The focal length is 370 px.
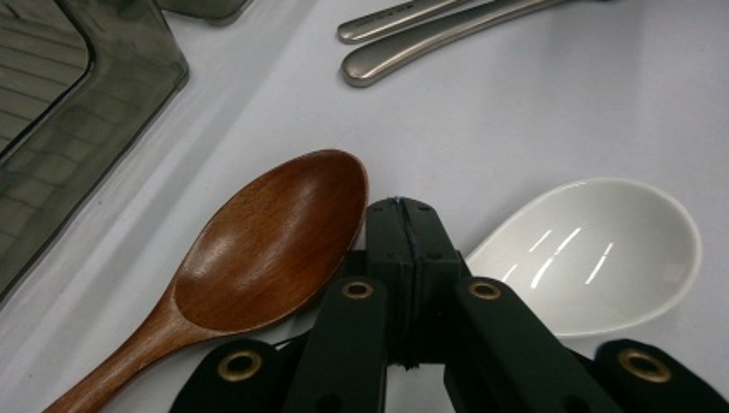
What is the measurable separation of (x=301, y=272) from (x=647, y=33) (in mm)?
186

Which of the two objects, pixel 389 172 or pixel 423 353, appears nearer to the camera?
pixel 423 353

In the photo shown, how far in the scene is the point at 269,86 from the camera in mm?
156

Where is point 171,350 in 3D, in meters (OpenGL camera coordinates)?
(-0.050, -0.037, -0.097)

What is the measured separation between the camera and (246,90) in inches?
6.11

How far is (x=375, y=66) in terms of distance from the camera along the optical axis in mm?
154

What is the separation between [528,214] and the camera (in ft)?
0.369

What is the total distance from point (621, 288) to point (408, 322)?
65 mm

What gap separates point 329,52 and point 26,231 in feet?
0.417

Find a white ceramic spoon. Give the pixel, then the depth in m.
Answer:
(594, 253), 0.107 m

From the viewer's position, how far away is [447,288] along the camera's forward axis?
7.4 cm

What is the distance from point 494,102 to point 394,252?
10.0 cm

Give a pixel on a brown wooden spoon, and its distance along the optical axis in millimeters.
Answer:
[270,240], 108 millimeters

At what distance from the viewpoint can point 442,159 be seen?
0.137 m

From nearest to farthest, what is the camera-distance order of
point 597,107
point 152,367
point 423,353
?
1. point 423,353
2. point 152,367
3. point 597,107

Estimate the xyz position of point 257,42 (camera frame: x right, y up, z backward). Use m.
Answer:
(-0.049, 0.075, -0.169)

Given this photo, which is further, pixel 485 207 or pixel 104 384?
pixel 485 207

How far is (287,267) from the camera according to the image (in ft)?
0.345

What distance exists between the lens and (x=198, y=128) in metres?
0.146
